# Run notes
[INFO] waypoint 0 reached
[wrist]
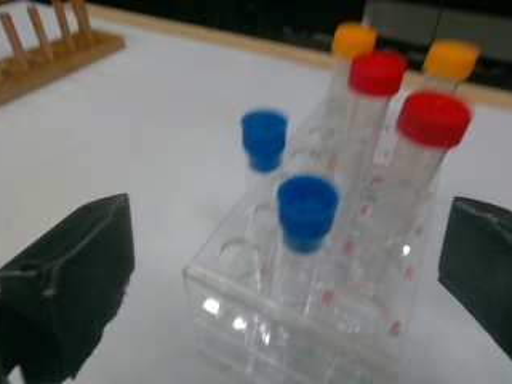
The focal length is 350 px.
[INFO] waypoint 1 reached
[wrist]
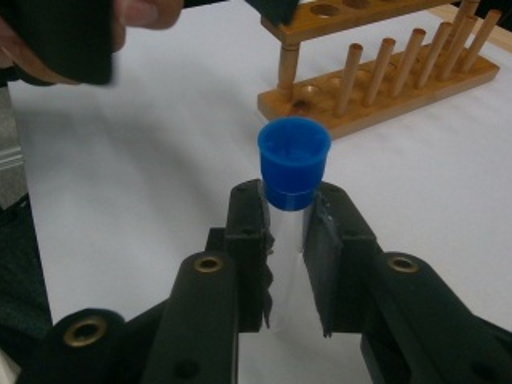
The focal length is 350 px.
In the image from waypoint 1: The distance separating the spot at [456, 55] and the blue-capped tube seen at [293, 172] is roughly 0.313 metres.
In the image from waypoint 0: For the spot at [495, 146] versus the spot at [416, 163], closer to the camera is the spot at [416, 163].
